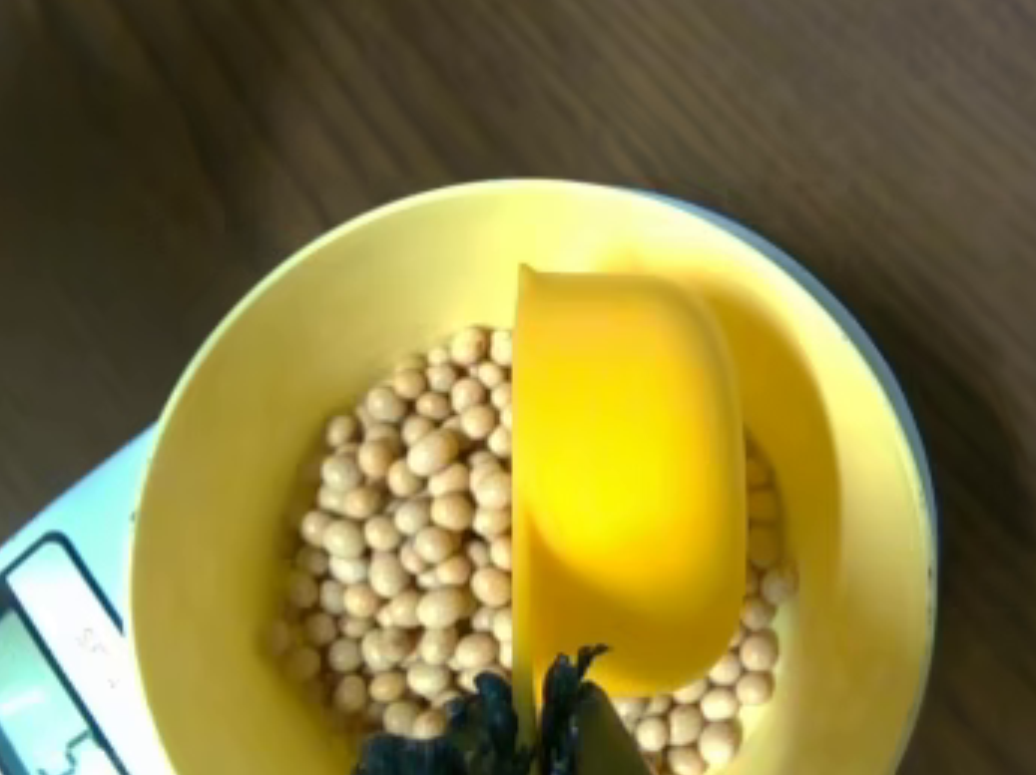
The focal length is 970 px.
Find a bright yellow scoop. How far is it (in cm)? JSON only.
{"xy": [627, 441], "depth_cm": 11.4}
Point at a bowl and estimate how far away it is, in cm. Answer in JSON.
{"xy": [408, 276], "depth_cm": 17.0}
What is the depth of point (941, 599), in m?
0.217
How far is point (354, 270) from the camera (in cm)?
16.4
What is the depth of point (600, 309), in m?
0.123
